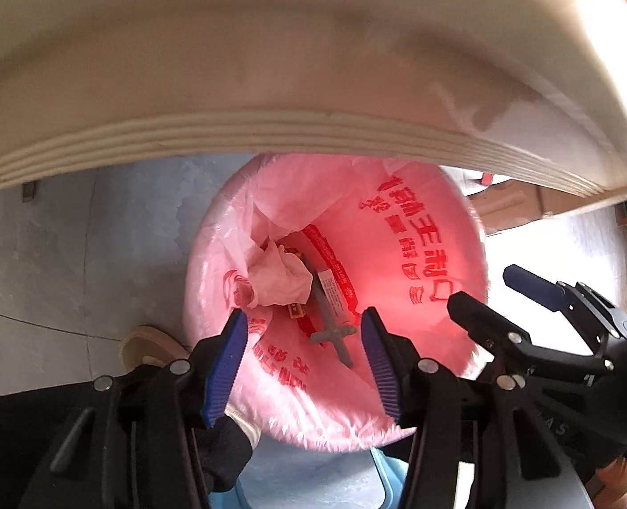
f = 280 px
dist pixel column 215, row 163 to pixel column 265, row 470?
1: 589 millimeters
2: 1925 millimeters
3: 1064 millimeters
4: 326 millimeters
1
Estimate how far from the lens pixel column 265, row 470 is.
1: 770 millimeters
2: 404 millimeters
2
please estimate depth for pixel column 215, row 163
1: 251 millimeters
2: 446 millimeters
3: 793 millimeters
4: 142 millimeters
2
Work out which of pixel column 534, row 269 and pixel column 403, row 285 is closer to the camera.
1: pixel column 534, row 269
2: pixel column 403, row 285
2
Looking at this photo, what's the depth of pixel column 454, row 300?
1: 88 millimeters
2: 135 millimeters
2
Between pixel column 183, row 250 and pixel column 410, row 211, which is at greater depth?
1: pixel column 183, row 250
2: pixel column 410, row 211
1
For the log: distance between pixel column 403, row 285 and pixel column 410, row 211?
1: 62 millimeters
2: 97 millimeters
2
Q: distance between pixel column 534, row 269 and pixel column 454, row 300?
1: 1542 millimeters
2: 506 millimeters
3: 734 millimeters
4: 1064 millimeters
3
